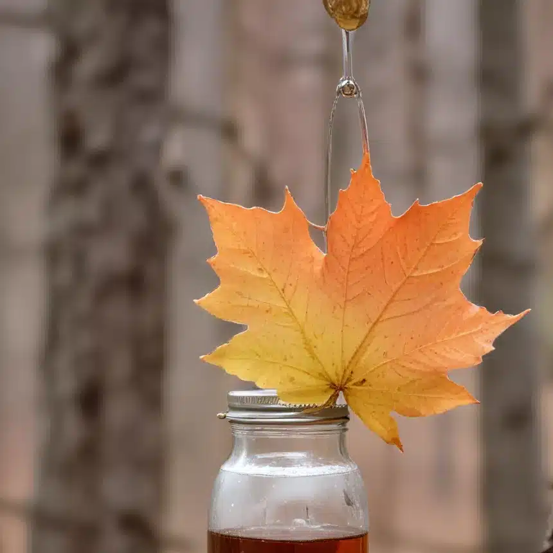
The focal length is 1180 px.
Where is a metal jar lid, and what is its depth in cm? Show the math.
Position in the image: (276, 409)
Edges: (217, 415), (349, 416)
Apparent span = sqrt((349 - 217)**2 + (416 - 415)**2) = 132 px
Physical span ~ 6.6 cm
Depth = focal length * physical span / apparent span = 1180 * 6.6 / 132 = 59.0 cm
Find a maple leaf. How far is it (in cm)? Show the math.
Position in the image: (352, 302)
Edges: (210, 263), (505, 328)
Apparent span = sqrt((505 - 210)**2 + (328 - 263)**2) = 302 px
Physical span ~ 14.7 cm
Depth = focal length * physical span / apparent span = 1180 * 14.7 / 302 = 57.4 cm
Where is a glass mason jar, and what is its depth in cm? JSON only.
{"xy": [286, 530], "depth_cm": 59.6}
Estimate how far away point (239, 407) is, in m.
0.599
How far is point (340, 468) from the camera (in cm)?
61.4
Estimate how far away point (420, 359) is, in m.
0.575
